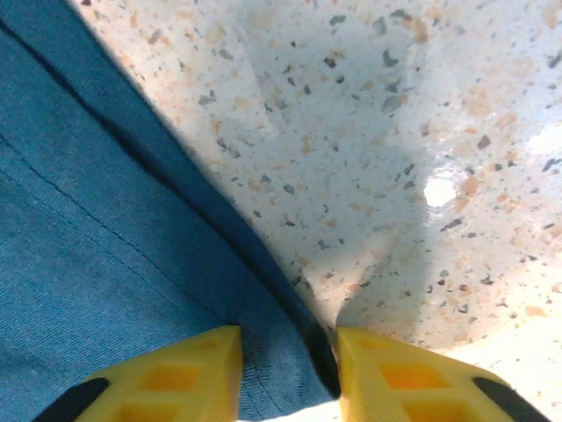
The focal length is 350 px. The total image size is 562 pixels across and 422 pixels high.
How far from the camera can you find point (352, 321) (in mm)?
88

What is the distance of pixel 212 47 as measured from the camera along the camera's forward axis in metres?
0.063

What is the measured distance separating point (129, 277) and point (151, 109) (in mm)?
42

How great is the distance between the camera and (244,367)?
0.305 ft

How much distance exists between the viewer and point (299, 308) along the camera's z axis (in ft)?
0.282

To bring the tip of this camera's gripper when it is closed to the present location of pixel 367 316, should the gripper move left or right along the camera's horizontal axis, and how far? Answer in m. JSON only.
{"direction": "right", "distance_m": 0.020}

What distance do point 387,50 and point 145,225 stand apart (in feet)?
0.203

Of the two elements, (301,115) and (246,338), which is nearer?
(301,115)

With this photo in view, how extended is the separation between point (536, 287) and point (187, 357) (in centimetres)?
8.0

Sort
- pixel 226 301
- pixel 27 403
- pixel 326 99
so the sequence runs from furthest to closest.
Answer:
pixel 27 403 → pixel 226 301 → pixel 326 99

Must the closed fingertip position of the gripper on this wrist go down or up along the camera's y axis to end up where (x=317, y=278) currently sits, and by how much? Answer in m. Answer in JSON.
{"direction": "up", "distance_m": 0.019}

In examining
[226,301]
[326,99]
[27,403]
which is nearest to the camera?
[326,99]

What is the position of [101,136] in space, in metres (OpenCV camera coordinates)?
(-0.037, -0.016, 0.071)

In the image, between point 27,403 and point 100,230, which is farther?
point 27,403

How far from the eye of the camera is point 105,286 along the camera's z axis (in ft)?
0.287

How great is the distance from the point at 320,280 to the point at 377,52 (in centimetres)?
5.1

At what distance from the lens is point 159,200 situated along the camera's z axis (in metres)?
0.076

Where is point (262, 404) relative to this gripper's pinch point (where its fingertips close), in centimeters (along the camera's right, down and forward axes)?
(-0.7, 2.0, 0.5)

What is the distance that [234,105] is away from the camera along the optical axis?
6.7 centimetres

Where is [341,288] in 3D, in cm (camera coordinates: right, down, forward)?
(1.4, 1.8, 8.4)

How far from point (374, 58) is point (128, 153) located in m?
0.053

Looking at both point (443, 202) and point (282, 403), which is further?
point (282, 403)

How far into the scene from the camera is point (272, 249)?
81 mm

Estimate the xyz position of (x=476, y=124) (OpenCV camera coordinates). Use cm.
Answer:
(3.6, -1.7, 6.4)

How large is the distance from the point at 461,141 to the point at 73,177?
81 mm

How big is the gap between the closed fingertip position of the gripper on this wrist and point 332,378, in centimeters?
1.6

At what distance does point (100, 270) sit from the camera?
86mm
